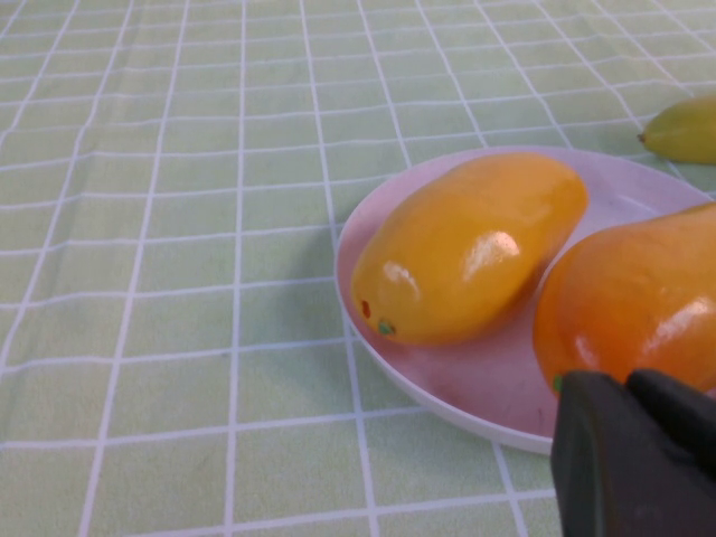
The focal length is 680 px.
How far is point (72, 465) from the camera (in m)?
0.245
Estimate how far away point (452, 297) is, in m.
0.244
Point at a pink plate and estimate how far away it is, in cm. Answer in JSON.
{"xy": [448, 386], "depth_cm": 26.5}
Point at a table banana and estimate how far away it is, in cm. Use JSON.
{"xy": [685, 128], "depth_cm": 36.2}
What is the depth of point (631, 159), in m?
0.385
